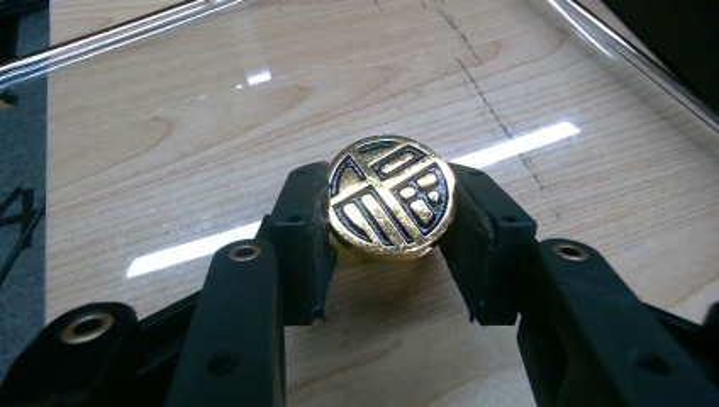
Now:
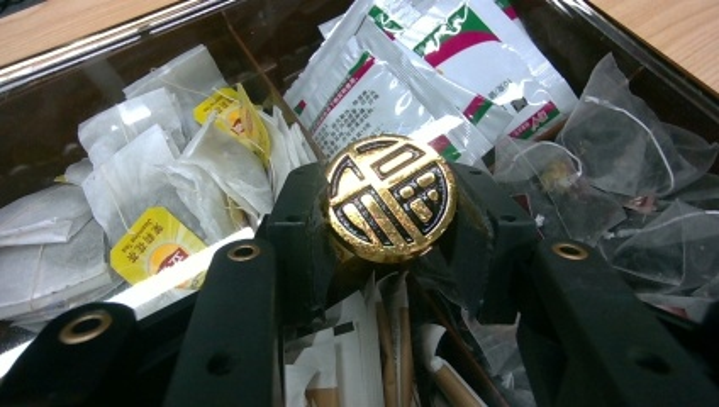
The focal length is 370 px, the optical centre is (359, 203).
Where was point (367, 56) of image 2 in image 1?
out of view
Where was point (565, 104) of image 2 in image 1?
out of view
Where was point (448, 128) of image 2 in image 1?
out of view
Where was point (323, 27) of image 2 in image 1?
out of view
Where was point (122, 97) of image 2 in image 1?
out of view
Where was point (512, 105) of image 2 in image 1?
out of view
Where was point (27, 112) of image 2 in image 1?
out of view
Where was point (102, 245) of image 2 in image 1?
out of view
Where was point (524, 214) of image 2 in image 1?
on the gripper
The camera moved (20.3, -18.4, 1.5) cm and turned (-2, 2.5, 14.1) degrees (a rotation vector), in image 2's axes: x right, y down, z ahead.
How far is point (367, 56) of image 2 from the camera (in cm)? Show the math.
Same point in image 1: out of view, so can't triangulate
Depth by eye ≈ 16.0 cm
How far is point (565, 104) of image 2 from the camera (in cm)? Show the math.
Same point in image 1: out of view, so can't triangulate
Depth by eye ≈ 15.5 cm
